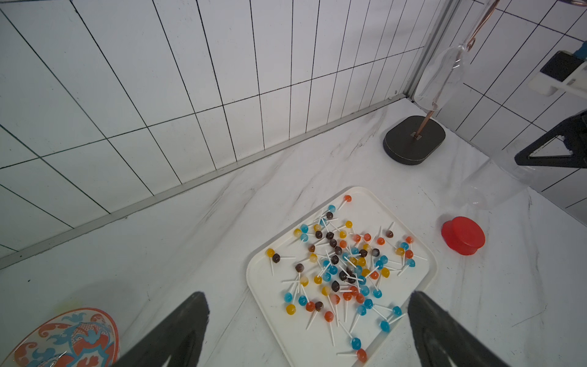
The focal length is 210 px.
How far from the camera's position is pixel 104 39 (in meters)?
0.253

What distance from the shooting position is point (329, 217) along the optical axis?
0.417 m

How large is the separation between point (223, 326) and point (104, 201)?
312 mm

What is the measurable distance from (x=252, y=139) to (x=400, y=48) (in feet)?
1.595

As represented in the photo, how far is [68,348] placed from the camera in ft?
0.859

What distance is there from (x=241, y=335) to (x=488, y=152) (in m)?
0.817

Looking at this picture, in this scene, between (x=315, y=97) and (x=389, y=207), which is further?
(x=315, y=97)

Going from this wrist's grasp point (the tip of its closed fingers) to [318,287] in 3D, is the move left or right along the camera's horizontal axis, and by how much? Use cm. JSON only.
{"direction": "right", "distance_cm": 2.5}

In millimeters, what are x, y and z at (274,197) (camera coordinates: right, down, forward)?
(-62, 26, 441)

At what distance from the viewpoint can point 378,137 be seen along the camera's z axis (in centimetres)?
58.3

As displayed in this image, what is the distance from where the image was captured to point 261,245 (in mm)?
381

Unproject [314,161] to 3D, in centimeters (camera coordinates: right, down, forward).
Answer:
(2.7, -5.2, 51.0)

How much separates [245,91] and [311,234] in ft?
0.955

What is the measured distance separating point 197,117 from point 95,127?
140 mm

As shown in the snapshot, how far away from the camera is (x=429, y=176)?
1.710 feet

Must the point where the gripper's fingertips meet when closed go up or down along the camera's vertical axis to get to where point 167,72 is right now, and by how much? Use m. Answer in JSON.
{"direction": "up", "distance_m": 0.209}

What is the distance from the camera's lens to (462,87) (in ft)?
2.094

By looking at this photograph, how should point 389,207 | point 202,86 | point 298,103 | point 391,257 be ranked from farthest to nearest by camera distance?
point 298,103 → point 389,207 → point 391,257 → point 202,86

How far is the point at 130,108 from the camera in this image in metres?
0.314

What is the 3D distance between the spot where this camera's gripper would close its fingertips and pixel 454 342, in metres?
0.056

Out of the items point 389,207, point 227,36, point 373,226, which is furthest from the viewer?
point 389,207

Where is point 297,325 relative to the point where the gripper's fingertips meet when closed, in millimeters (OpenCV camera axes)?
(-10, 152, 220)

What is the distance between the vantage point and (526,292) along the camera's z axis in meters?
0.383

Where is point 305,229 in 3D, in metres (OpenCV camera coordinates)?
(0.004, 0.082, 0.397)

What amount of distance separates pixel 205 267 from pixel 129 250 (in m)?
0.137

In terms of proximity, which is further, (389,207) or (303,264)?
(389,207)

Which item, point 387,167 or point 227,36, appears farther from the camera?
point 387,167
